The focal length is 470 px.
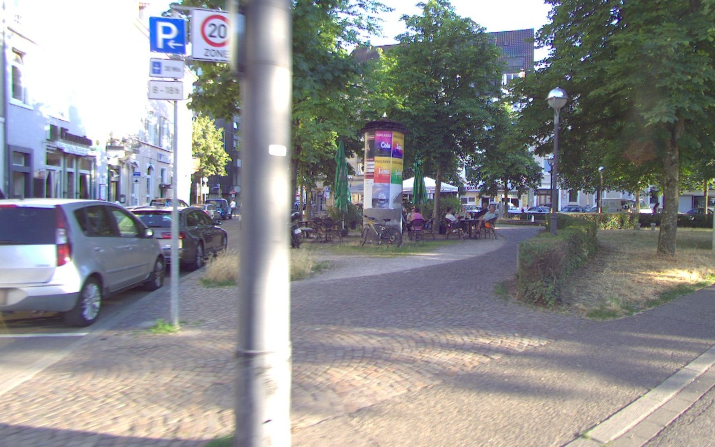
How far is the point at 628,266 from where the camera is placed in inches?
383

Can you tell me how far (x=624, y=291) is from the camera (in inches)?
293

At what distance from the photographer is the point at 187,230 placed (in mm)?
10422

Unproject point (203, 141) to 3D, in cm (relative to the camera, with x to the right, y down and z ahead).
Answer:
(-1720, -891, 5313)

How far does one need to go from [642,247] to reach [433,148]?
26.0 ft

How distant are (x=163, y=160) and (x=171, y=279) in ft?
106

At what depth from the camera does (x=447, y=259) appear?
11242 mm

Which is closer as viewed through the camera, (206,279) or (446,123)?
(206,279)

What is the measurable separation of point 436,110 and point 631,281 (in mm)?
11429

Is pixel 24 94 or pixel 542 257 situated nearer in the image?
pixel 542 257

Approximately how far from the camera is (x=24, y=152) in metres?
21.1

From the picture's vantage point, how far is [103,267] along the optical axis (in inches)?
247

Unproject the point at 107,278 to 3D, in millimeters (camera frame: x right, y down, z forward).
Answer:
(-3280, 684, 6330)

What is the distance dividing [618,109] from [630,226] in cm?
1100

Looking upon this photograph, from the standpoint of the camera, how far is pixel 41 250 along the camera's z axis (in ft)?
18.1

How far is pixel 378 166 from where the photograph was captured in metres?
15.4

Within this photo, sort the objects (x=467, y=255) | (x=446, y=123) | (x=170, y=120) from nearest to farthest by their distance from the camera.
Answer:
(x=467, y=255)
(x=446, y=123)
(x=170, y=120)

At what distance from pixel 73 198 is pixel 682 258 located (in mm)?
12239

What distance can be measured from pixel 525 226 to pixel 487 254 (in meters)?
13.0

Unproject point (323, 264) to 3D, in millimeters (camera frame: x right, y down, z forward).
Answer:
(-719, 836, 10063)

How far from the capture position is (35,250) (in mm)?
5513

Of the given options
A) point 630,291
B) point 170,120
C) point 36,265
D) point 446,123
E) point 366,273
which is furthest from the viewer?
point 170,120

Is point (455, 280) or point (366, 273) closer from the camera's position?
point (455, 280)
